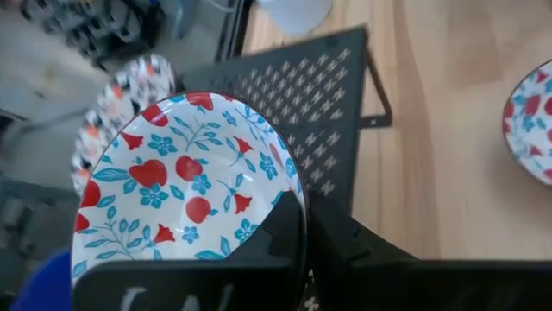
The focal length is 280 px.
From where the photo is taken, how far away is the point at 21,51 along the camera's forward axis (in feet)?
9.096

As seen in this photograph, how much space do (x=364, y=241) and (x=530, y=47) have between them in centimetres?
31.8

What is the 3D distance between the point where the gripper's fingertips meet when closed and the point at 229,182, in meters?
0.049

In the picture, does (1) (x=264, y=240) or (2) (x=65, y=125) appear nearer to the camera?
(1) (x=264, y=240)

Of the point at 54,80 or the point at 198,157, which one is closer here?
the point at 198,157

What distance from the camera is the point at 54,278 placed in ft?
0.713

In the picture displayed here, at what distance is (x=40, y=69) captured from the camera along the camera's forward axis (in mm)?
2974

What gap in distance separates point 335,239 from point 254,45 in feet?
1.521

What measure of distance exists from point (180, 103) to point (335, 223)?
0.294ft

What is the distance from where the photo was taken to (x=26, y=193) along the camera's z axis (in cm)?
186.4

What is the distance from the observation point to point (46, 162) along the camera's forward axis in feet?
7.641

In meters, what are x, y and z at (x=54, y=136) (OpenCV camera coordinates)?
(-1.970, -0.189, 2.437)

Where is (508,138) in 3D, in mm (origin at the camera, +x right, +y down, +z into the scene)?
(166, -14, 199)

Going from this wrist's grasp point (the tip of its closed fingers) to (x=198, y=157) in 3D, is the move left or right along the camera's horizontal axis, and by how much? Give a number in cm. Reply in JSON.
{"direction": "left", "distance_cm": 5.1}

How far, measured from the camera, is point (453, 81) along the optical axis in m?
0.287

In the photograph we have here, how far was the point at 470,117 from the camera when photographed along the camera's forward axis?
0.875 feet

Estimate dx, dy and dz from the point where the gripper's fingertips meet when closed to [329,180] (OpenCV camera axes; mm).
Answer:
(21, -6, 60)

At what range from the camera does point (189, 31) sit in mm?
2028

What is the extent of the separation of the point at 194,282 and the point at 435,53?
0.355m

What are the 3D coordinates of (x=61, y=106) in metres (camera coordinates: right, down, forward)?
(-2.057, -0.490, 2.626)

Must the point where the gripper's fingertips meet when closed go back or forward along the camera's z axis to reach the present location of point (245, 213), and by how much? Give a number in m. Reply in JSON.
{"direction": "forward", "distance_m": 0.028}

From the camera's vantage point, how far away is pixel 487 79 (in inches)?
10.64

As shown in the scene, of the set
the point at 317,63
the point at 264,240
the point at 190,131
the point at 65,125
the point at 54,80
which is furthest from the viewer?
the point at 54,80

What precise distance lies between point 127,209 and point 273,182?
0.261 feet

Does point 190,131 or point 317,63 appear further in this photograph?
point 317,63

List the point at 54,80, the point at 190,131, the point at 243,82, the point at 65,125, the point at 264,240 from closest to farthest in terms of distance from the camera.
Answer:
1. the point at 264,240
2. the point at 190,131
3. the point at 243,82
4. the point at 65,125
5. the point at 54,80

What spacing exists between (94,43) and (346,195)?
2.628 meters
